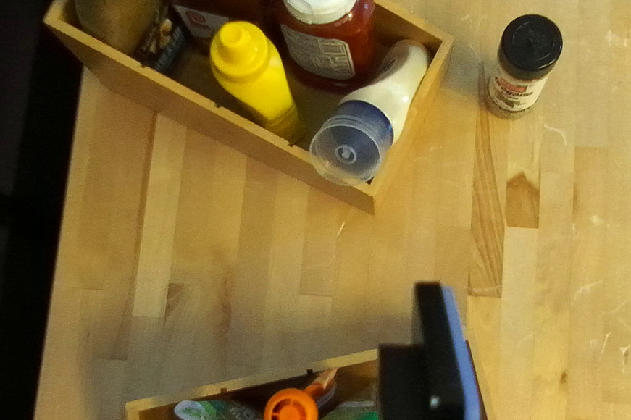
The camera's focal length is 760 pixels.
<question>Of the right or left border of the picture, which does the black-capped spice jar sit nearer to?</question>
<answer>Right.</answer>
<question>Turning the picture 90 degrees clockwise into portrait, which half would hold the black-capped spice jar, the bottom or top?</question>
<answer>Bottom.</answer>
